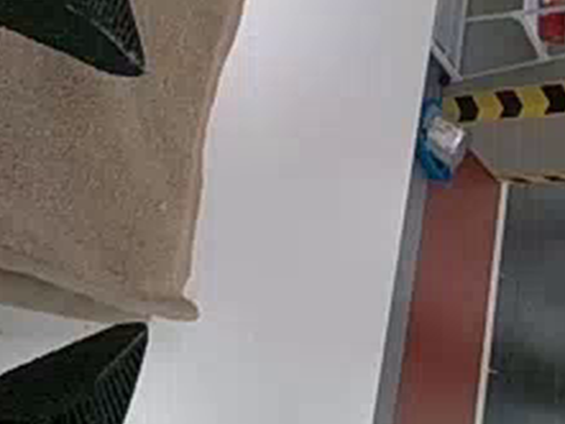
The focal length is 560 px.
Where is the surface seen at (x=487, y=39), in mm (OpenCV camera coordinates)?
(879, -744, 2272)

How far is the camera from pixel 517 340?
3.323 metres

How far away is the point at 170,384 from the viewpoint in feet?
1.034

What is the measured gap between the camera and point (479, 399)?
2.860 metres

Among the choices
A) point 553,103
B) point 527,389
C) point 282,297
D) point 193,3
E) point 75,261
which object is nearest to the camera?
point 75,261

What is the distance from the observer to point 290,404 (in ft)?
1.275

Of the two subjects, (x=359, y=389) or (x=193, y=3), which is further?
(x=359, y=389)

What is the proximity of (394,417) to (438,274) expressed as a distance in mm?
668

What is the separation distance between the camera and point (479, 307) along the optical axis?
2872 millimetres

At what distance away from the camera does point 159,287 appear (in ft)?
0.970

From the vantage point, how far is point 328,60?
430mm

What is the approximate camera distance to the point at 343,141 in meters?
0.443

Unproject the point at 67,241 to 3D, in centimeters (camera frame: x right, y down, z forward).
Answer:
(-9.3, 1.3, 26.0)

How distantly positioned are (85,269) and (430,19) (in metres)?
0.441

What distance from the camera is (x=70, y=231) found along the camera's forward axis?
263 millimetres

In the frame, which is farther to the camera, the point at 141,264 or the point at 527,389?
the point at 527,389

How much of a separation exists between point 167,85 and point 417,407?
2340mm

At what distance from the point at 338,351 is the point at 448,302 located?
229.6cm

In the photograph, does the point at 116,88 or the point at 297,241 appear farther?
the point at 297,241

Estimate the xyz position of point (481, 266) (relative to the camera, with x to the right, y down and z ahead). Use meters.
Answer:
(1.078, 0.298, 2.892)

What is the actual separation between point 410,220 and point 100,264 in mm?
2092

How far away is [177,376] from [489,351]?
2.997 meters

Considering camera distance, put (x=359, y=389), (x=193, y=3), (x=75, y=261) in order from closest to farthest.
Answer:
(x=75, y=261)
(x=193, y=3)
(x=359, y=389)
